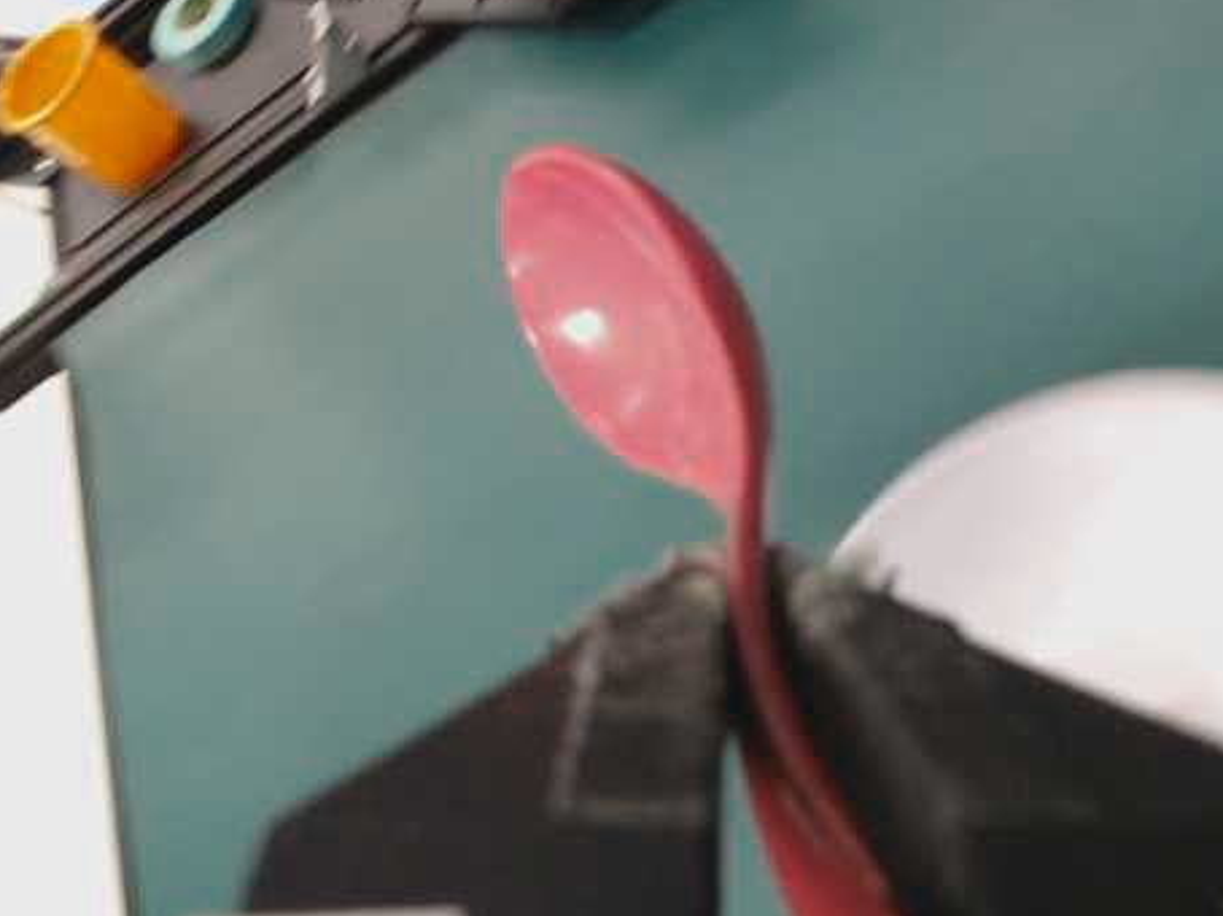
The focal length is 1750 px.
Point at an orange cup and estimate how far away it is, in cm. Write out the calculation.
Pixel: (68, 92)
Edge pixels: (20, 51), (150, 181)
Span in the image = √((150 − 20)² + (181 − 51)²) = 184 px
True span ≈ 8.1 cm
Distance from the camera = focal length × true span / span in the image = 1750 × 8.1 / 184 = 77.0 cm
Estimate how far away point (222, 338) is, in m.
0.699
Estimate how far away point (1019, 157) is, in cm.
52.0
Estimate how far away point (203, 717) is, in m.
0.605
